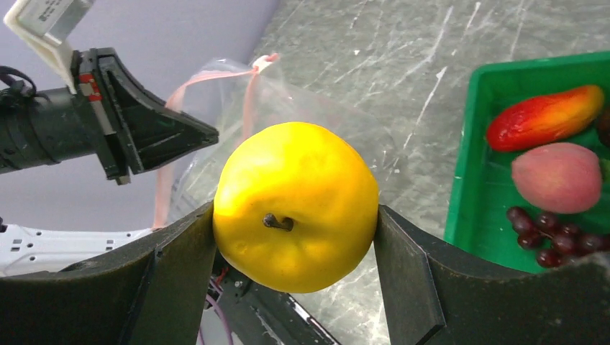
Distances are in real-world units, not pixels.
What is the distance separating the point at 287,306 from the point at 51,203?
0.536 meters

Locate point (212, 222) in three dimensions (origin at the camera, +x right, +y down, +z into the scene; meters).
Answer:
(-0.041, 0.021, 0.130)

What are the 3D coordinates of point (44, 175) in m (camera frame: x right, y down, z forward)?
(-0.528, 0.008, 0.613)

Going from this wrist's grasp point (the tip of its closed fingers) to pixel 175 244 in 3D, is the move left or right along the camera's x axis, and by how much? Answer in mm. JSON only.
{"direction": "left", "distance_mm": 36}

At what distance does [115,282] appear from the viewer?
6.6cm

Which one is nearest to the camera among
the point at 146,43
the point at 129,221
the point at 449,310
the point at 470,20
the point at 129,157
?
the point at 449,310

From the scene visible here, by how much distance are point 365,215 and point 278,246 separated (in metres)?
0.037

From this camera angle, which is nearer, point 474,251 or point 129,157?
point 129,157

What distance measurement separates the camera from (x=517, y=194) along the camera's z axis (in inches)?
14.31

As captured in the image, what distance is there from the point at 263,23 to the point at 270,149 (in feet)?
2.605

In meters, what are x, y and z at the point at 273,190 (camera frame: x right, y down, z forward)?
(-0.014, 0.007, 0.119)

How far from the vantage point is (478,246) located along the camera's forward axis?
0.370 meters

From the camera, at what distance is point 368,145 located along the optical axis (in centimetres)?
50.9

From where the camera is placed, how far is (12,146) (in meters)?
0.225

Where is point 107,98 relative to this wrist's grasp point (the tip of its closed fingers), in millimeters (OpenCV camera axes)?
(-148, -73, 85)

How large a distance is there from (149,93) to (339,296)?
1.189 ft

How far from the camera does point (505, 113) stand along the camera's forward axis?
0.363 metres

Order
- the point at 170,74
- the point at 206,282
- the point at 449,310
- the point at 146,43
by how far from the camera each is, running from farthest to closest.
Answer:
1. the point at 170,74
2. the point at 146,43
3. the point at 206,282
4. the point at 449,310

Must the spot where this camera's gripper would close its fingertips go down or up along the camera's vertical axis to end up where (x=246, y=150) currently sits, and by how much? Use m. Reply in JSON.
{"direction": "up", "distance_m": 0.027}

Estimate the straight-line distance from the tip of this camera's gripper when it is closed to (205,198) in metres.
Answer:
0.626

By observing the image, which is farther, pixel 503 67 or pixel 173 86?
pixel 173 86

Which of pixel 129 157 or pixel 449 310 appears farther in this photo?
pixel 129 157

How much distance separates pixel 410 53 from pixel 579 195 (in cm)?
32.8

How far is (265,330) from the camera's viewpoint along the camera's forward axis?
51.0cm

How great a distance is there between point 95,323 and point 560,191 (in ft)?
1.179

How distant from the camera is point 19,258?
1.323 ft

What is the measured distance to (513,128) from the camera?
1.144 ft
